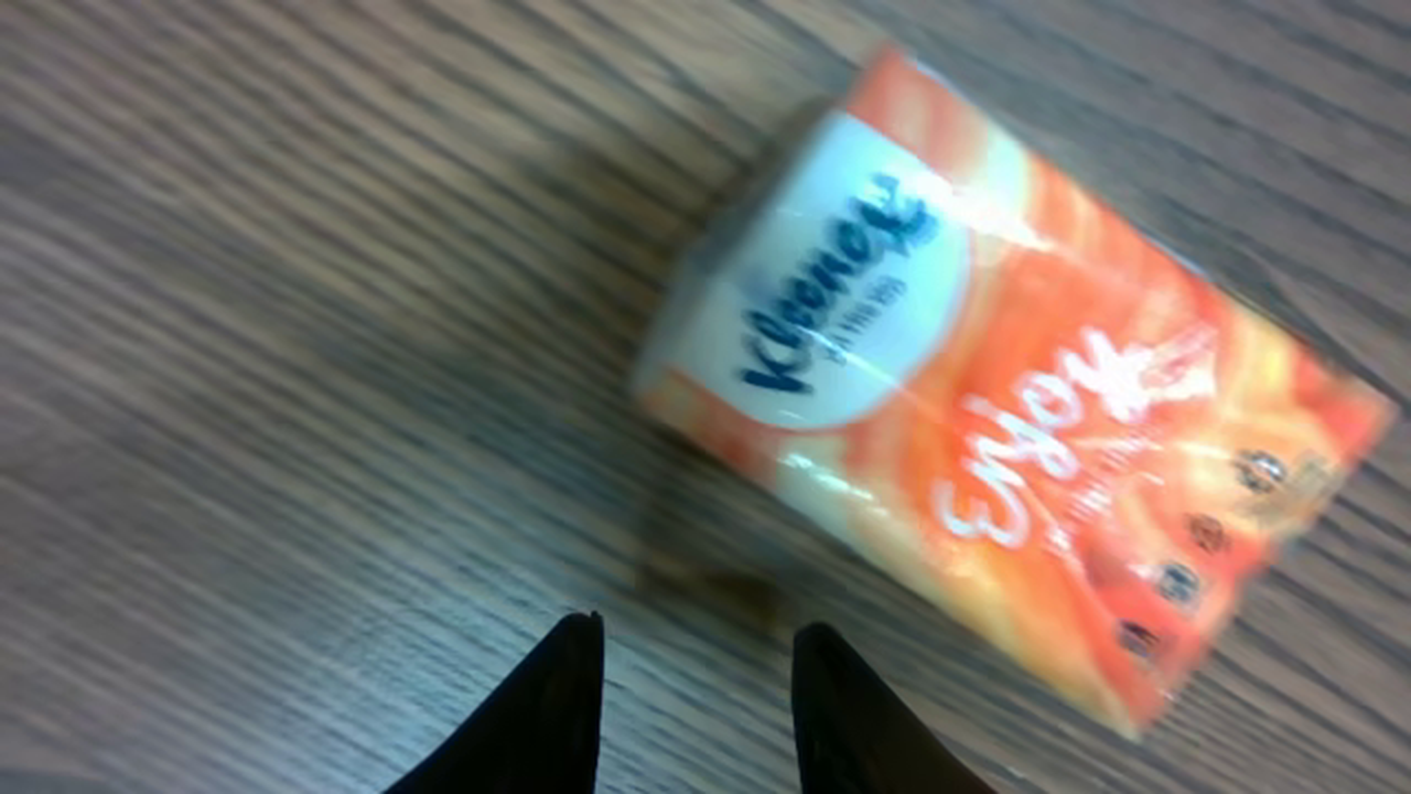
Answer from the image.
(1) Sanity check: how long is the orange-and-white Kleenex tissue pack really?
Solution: 0.070 m.
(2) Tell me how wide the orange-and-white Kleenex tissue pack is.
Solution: 0.048 m.
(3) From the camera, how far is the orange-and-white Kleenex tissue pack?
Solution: 0.080 m.
